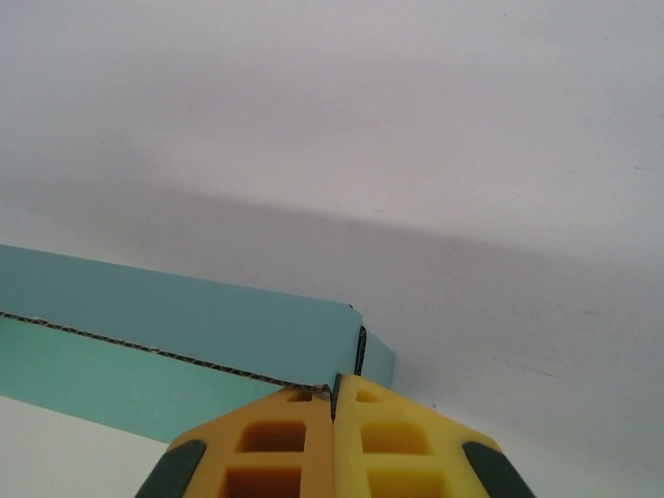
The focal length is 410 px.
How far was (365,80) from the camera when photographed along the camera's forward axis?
0.912 ft

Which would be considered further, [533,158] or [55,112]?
[55,112]

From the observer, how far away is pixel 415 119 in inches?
10.01

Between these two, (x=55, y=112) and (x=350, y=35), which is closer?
(x=350, y=35)

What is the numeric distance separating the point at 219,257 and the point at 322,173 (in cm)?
8.6

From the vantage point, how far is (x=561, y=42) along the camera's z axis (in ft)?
0.79

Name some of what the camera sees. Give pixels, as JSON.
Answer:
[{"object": "box", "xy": [187, 311]}]

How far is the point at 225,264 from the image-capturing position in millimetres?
261

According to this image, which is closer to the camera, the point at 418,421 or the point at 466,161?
the point at 418,421

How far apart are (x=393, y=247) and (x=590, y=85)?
0.14m

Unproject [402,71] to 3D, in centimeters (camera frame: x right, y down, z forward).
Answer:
(4.5, -11.9, 27.1)

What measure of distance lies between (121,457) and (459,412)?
7.65 inches

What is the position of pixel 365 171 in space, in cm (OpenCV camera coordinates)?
(1.9, -4.8, 25.2)

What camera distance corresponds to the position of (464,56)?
0.851 ft

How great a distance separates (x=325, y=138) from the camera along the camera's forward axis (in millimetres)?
271

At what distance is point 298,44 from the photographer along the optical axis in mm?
311

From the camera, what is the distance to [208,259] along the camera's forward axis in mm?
266

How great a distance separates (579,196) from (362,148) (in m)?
0.12
